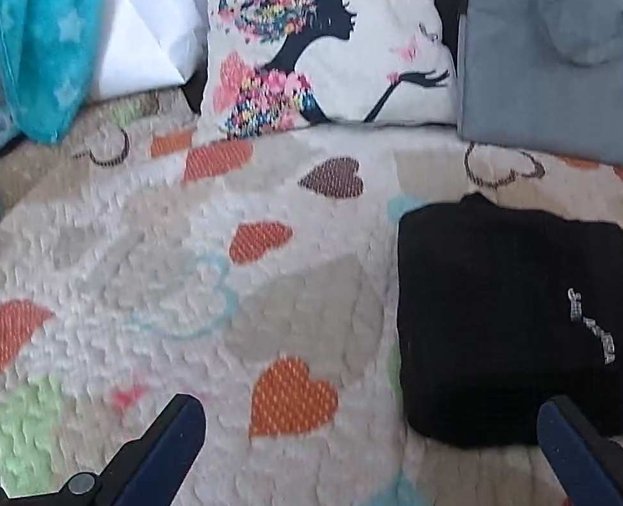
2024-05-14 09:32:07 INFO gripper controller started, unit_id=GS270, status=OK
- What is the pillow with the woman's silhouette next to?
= It is next to a plain grey fabric item on its right.
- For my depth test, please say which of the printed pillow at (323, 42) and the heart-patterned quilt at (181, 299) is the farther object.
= printed pillow
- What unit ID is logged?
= GS270
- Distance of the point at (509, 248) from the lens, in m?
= 0.231
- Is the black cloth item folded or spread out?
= The black cloth item is folded.
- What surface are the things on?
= A quilted cover with a heart pattern
